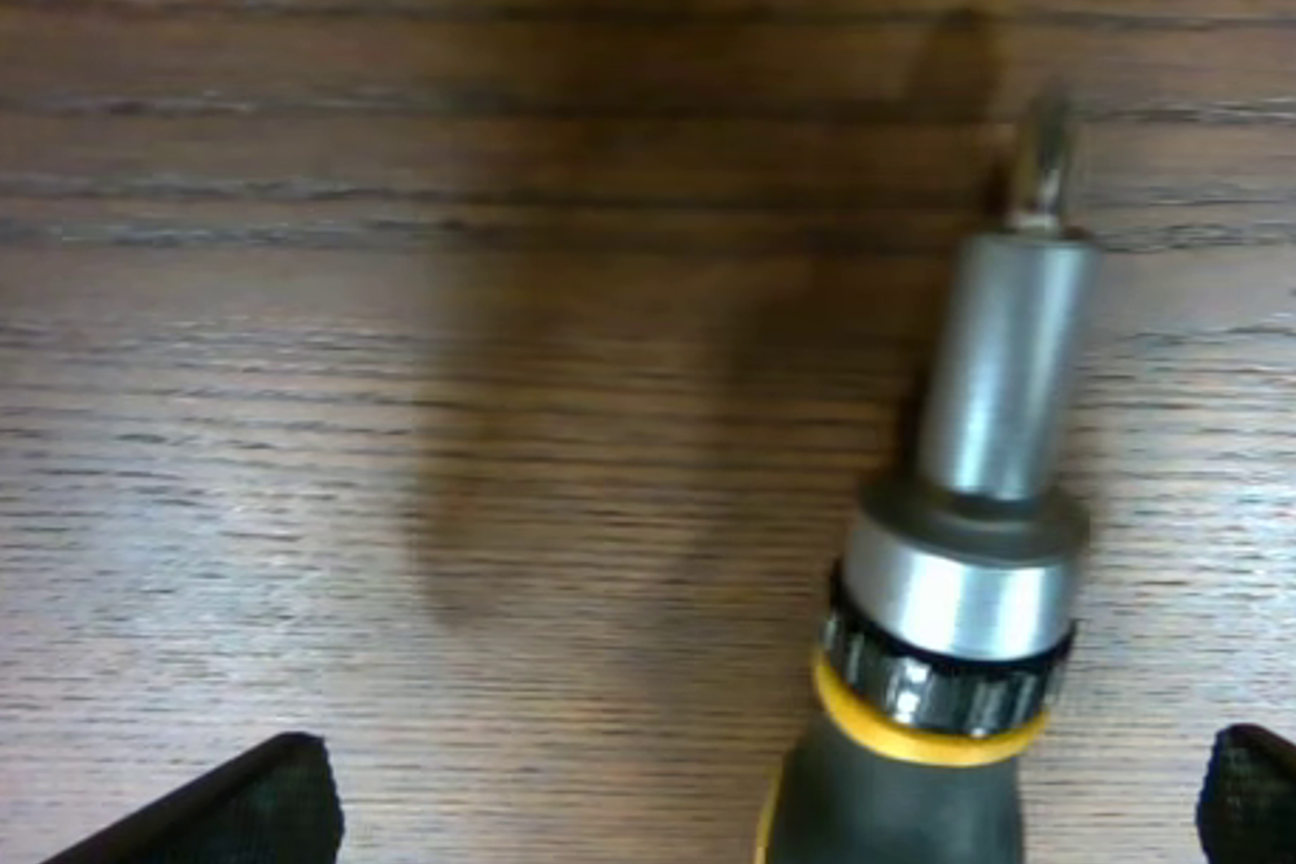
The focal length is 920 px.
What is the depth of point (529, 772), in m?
0.123
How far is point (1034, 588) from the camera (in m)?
0.080
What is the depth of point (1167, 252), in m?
0.088
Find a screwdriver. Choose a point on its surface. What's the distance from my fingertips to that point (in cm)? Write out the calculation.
Where the fingertips would meet: pixel (767, 778), depth ≈ 9.5 cm
Screwdriver: pixel (890, 848), depth ≈ 9.2 cm
Ahead = object depth − fingertip depth = 9.2 − 9.5 = -0.3 cm
Right of the fingertips ≈ 1.3 cm
Down from the fingertips ≈ 0.6 cm
Total distance = √(ahead² + right² + down²) = √((-0.3)² + 1.3² + 0.6²) = 1.5 cm
